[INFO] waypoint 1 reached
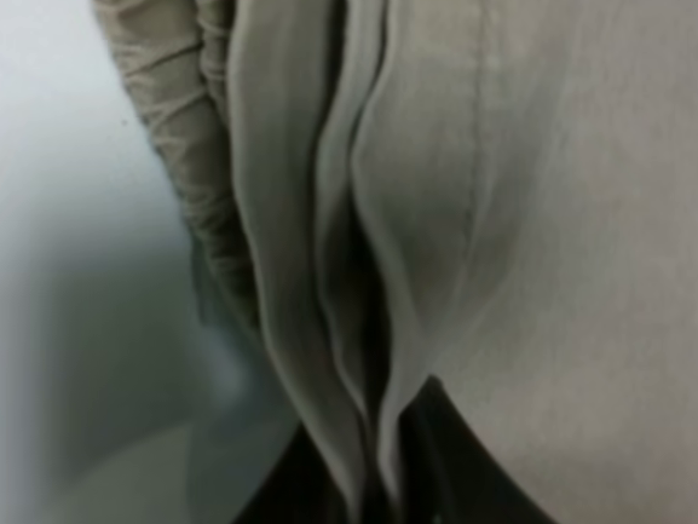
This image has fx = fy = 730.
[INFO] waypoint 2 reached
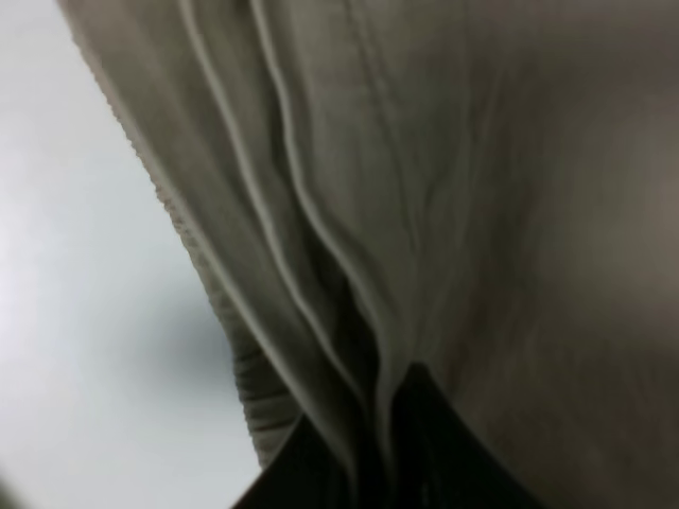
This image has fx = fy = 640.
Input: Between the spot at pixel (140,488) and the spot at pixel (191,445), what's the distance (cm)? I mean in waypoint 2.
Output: 1.7 centimeters.
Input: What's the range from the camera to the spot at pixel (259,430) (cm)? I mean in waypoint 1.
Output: 10.9 centimeters.
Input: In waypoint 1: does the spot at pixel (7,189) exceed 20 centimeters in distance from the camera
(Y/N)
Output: N.
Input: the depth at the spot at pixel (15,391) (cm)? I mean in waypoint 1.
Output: 8.6 centimeters.
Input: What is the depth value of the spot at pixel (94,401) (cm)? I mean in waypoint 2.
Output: 16.7 centimeters.
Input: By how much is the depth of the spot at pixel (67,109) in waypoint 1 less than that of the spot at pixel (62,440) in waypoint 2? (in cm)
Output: 7.9 centimeters.
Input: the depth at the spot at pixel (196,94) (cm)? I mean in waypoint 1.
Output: 9.4 centimeters.
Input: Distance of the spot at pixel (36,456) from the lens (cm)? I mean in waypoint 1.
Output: 8.8 centimeters.
